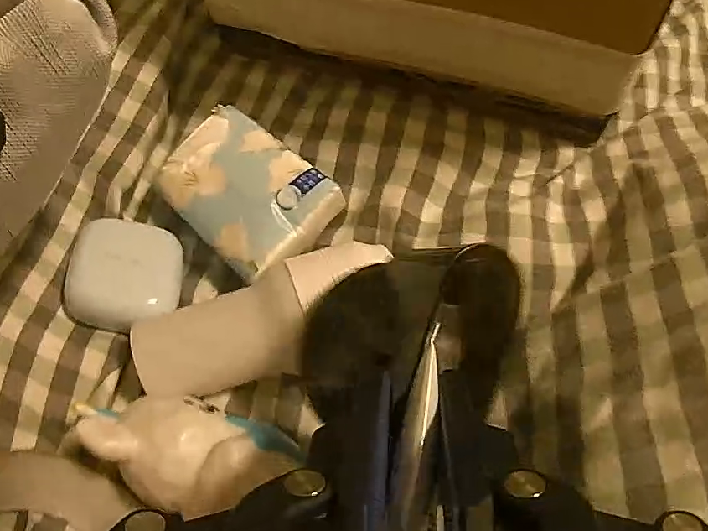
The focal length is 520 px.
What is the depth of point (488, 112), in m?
0.240
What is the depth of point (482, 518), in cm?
7.2
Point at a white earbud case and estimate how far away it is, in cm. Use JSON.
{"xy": [122, 274], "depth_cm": 17.9}
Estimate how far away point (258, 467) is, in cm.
13.2
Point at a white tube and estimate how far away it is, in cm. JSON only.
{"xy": [415, 491], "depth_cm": 9.2}
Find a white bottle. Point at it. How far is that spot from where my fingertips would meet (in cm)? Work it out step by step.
Where the fingertips would meet: at (416, 388), depth ≈ 12.9 cm
White bottle: at (236, 333), depth ≈ 16.2 cm
Ahead = object depth − fingertip depth = 16.2 − 12.9 = 3.3 cm
Right of the fingertips ≈ -5.9 cm
Down from the fingertips ≈ -0.8 cm
Distance = √(ahead² + right² + down²) = √(3.3² + (-5.9)² + (-0.8)²) = 6.8 cm
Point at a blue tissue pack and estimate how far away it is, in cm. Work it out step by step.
Pixel: (251, 188)
Edge pixels: (206, 242), (287, 149)
Size in the image = √((287 − 206)² + (242 − 149)²) = 123 px
True size ≈ 5.0 cm
Depth = focal length × true size ÷ size in the image = 520 × 5.0 ÷ 123 = 21.1 cm
